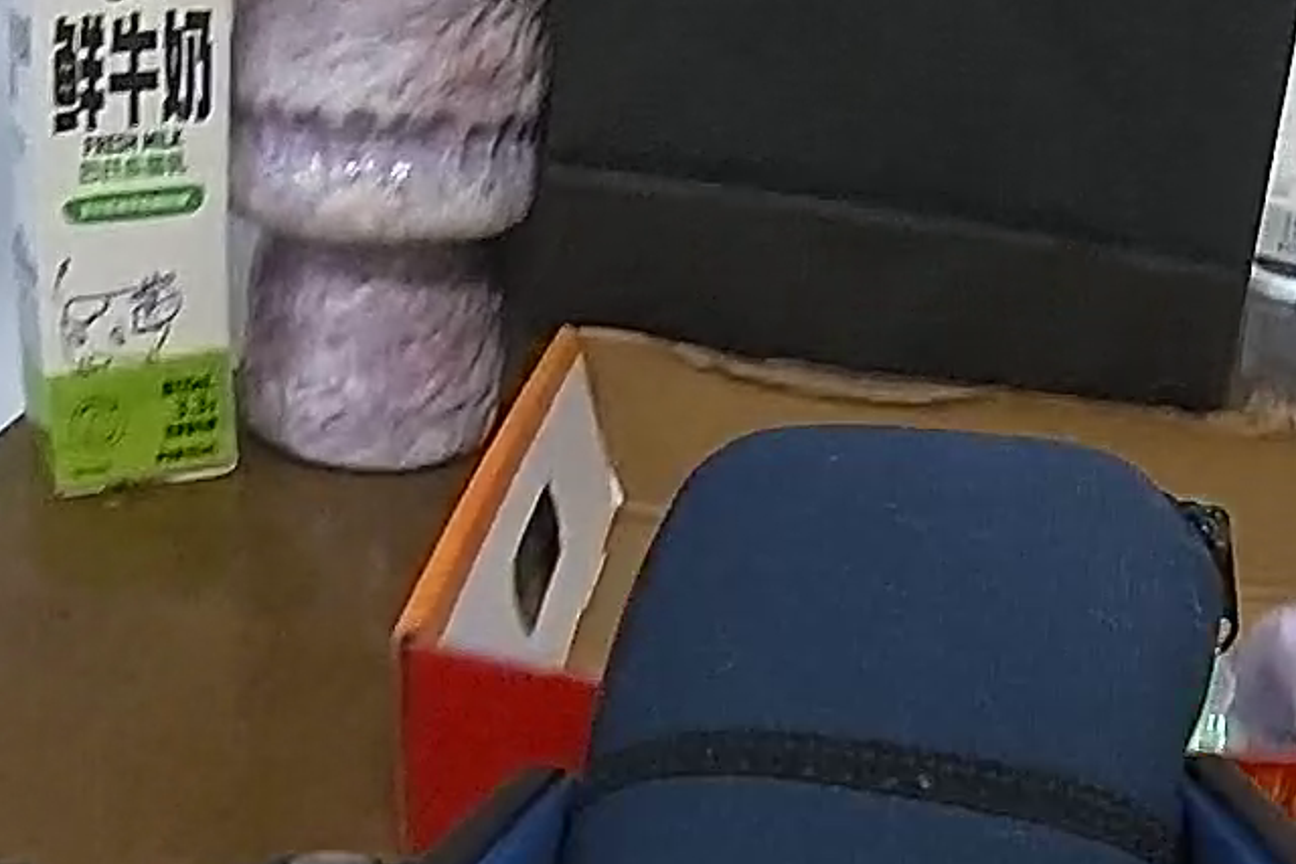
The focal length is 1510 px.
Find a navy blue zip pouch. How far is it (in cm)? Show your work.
Pixel: (914, 628)
Endpoints: (571, 813), (1188, 833)
Size in the image = sqrt((1188 - 571)^2 + (833 - 813)^2) = 617 px
Physical size ≈ 5.7 cm
Distance = focal length * physical size / size in the image = 1510 * 5.7 / 617 = 13.9 cm
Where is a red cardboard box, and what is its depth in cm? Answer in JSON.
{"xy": [499, 688], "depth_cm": 31.6}
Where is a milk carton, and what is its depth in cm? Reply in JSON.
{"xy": [124, 162], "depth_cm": 46.7}
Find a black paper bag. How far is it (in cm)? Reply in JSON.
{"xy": [944, 41], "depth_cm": 50.6}
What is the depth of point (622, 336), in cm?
52.6
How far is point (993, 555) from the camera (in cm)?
15.7
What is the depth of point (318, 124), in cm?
49.2
